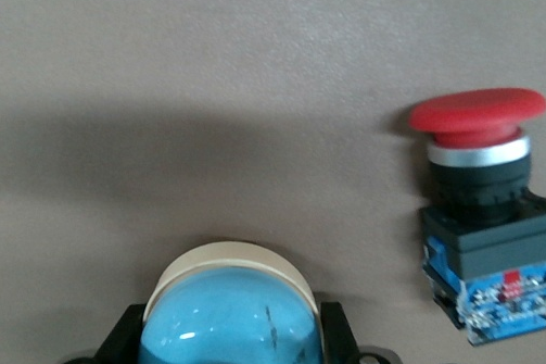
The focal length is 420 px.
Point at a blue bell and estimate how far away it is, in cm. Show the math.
Position in the image: (233, 329)
Edges: (141, 334), (321, 334)
Size in the image = 321 − 141 = 180 px
Actual size ≈ 5.5 cm
Depth = focal length × actual size ÷ size in the image = 420 × 5.5 ÷ 180 = 12.8 cm
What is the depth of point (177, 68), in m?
0.14
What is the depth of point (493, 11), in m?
0.14
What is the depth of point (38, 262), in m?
0.15
